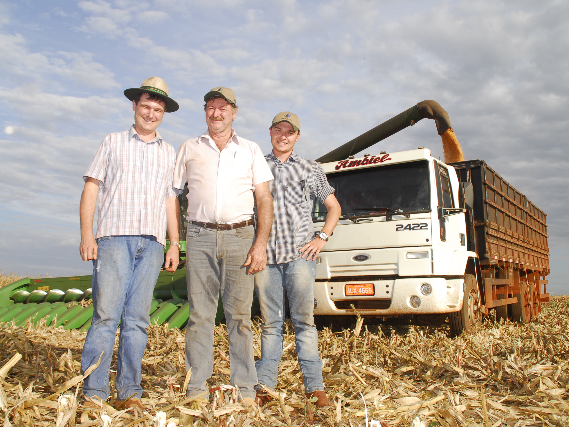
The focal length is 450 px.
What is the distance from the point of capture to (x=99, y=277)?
2.82m

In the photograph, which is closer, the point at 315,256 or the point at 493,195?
the point at 315,256

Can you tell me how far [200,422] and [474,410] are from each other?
1.82m

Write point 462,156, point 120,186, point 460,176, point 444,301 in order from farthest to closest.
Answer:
1. point 462,156
2. point 460,176
3. point 444,301
4. point 120,186

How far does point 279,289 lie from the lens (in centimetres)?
329

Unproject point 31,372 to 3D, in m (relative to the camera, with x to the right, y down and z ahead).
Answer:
(-2.06, 1.30, 3.60)

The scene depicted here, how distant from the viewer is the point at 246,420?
259 centimetres

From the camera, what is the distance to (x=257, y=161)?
326 centimetres

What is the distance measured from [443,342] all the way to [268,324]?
296 cm

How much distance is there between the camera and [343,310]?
583cm

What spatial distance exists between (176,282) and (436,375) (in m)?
4.49

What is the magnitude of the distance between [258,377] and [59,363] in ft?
5.50

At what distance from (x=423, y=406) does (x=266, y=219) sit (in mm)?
1646

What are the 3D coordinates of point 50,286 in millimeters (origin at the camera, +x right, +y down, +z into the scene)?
(-4533, 1407, 8542)

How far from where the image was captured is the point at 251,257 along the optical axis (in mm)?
3049

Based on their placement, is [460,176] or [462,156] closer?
[460,176]

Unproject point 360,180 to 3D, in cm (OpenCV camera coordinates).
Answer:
(104, -45, 617)

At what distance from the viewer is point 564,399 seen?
11.1 feet

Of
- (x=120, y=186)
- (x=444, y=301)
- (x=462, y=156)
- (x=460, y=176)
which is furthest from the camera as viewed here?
(x=462, y=156)

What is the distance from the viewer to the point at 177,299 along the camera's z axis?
670 cm

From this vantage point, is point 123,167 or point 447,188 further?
point 447,188

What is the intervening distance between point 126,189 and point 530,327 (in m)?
7.09

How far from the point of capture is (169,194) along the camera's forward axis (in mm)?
3195
